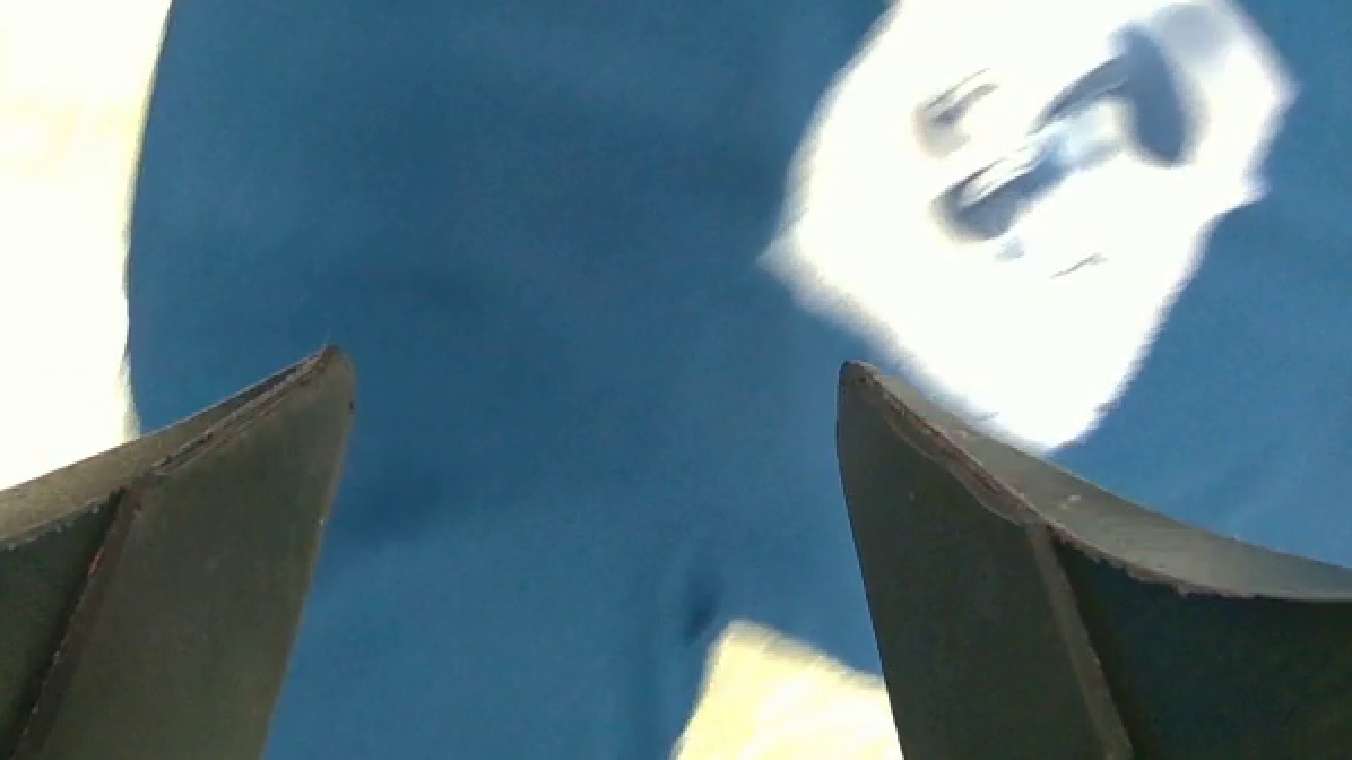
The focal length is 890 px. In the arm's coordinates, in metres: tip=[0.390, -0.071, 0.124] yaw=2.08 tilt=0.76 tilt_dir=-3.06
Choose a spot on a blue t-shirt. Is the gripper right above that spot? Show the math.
Blue t-shirt: at (530, 50)
Where the gripper would land: (465, 261)
Gap right in the image ≈ 0.019 m
Gap up in the image ≈ 0.057 m
Image right, in the arm's axes = (cos(yaw), sin(yaw)) = (cos(2.08), sin(2.08)) = (-0.487, 0.873)
Image up, in the arm's axes = (-sin(yaw), cos(yaw)) = (-0.873, -0.487)
Move = gap right * image right + gap up * image up = 0.019 * (-0.487, 0.873) + 0.057 * (-0.873, -0.487) = (-0.059, -0.011) m
New position = tip + move = (0.390, -0.071) + (-0.059, -0.011) = (0.331, -0.082) m
Length of the move = sqrt((-0.059)^2 + (-0.011)^2) = 0.060 m
Lined up (within 0.02 m)? 0.060 >= 0.02, so no
